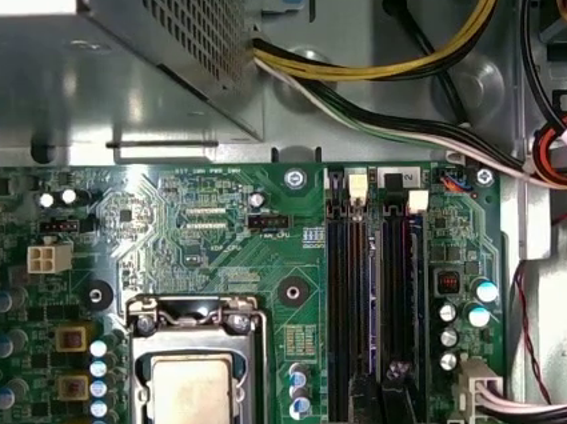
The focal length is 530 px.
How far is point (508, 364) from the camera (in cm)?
21.1
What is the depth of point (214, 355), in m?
0.196
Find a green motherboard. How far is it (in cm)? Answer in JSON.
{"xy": [127, 319], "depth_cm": 19.6}
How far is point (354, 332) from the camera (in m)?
0.197
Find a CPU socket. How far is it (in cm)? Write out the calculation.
Position in the image: (198, 356)
Edge pixels: (130, 385), (265, 380)
Apparent span = sqrt((265 - 130)^2 + (385 - 380)^2) = 135 px
Physical span ≈ 5.0 cm
Distance = focal length * physical span / apparent span = 530 * 5.0 / 135 = 19.6 cm
